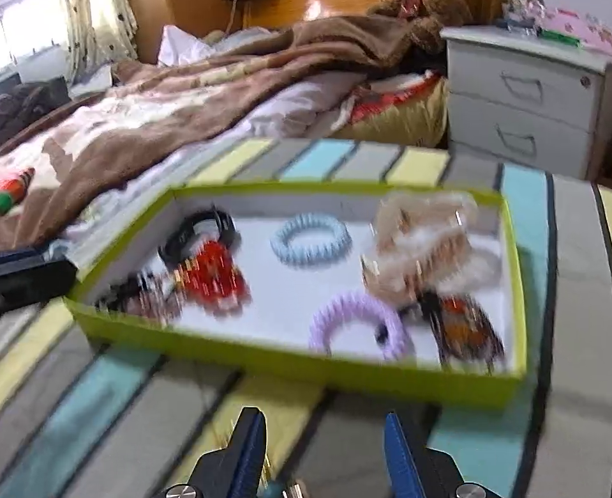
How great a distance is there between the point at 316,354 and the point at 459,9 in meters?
1.143

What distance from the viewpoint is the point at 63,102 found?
1993 mm

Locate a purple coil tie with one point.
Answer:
[360, 325]

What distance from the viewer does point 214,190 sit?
0.328 m

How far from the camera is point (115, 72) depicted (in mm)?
2074

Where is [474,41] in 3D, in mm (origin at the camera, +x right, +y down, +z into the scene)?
(379, -506, 774)

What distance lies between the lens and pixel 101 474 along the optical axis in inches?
6.39

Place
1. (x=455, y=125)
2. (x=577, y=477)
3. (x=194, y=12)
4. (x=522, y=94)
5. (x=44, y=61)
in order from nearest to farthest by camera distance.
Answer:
(x=577, y=477) → (x=522, y=94) → (x=455, y=125) → (x=194, y=12) → (x=44, y=61)

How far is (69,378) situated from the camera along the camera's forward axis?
0.722 ft

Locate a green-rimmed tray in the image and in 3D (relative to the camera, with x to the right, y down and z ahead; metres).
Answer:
(287,363), at (-0.009, 0.054, 0.181)

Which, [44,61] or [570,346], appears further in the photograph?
[44,61]

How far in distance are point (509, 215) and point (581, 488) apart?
0.544ft

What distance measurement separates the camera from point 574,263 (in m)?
0.234

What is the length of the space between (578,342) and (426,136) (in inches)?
33.72

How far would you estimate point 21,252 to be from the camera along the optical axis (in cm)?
19.0

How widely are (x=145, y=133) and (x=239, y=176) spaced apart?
0.483m

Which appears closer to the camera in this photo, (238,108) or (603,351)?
(603,351)

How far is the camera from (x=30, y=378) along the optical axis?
0.224 meters

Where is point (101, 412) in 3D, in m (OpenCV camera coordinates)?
(-0.123, 0.091, 0.195)
